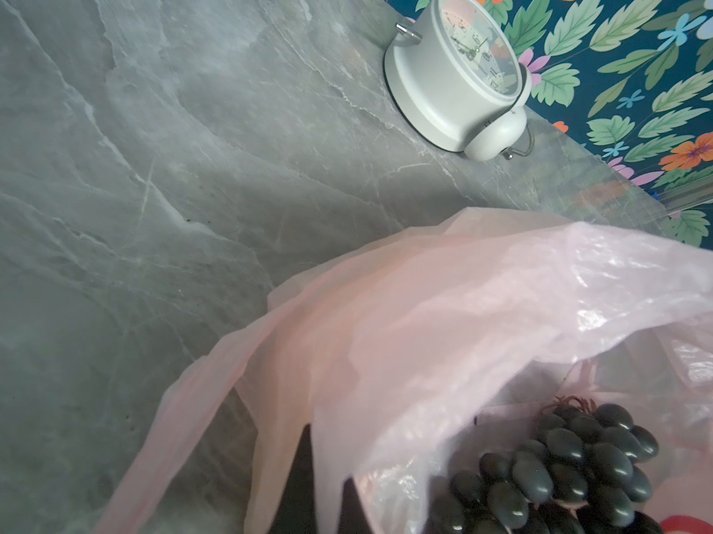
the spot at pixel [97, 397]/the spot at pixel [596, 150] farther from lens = the spot at pixel [596, 150]
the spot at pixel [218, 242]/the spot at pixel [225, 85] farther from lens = the spot at pixel [225, 85]
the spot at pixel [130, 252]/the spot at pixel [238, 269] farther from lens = the spot at pixel [238, 269]
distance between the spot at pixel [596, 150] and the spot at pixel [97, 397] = 27.8 in
